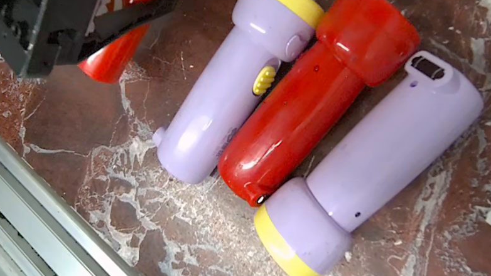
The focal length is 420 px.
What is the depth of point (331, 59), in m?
0.214
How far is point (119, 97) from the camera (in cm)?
30.4
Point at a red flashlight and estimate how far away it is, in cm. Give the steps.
Pixel: (368, 39)
Opposite edges: (227, 183), (393, 6)
Span in pixels = √((393 - 227)² + (183 - 6)²) = 243 px
Real span ≈ 11.8 cm
Distance = focal length × real span / span in pixels = 420 × 11.8 / 243 = 20.4 cm
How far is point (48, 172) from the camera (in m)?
0.325
